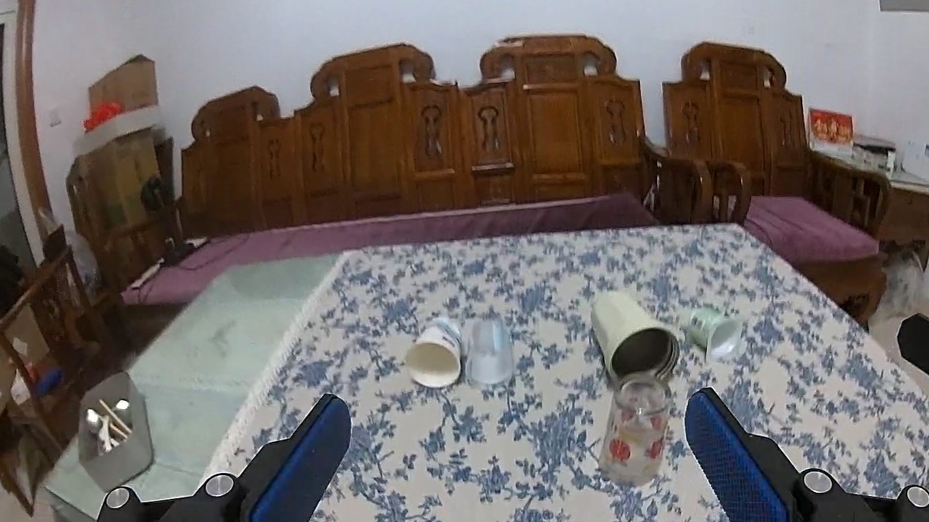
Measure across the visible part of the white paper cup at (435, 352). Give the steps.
Actual size ~ 6.9 cm
Edges: (408, 352), (462, 352)
Size in the image = 462 - 408 = 54 px
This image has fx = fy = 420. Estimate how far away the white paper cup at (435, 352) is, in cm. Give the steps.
Depth = focal length * actual size / size in the image = 420 * 6.9 / 54 = 53.7 cm
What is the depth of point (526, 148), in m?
1.538
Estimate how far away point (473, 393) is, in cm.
51.1
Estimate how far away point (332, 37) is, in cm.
138.9
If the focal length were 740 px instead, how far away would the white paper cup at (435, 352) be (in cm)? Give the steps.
Depth = focal length * actual size / size in the image = 740 * 6.9 / 54 = 94.6 cm
